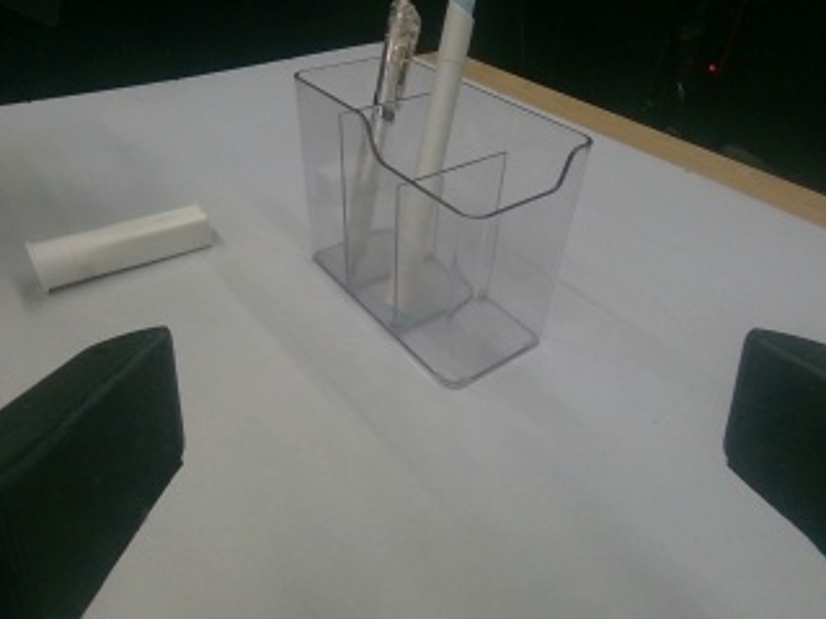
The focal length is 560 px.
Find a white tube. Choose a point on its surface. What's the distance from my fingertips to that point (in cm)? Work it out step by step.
Where the fingertips would meet: pixel (434, 342), depth ≈ 11.2 cm
White tube: pixel (81, 256), depth ≈ 28.5 cm
Forward = object depth − fingertip depth = 28.5 − 11.2 = 17.3 cm
Right of the fingertips ≈ -16.7 cm
Down from the fingertips ≈ -3.3 cm
Distance = √(forward² + right² + down²) = √(17.3² + (-16.7)² + (-3.3)²) = 24.3 cm
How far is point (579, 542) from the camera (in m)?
0.193
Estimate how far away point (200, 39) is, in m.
0.682
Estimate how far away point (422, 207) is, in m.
0.208
